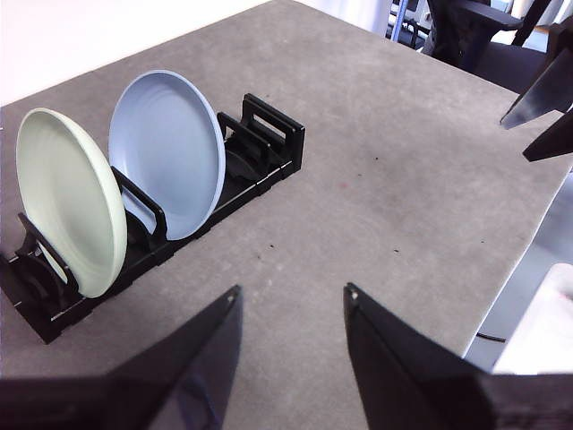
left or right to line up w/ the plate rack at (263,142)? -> left
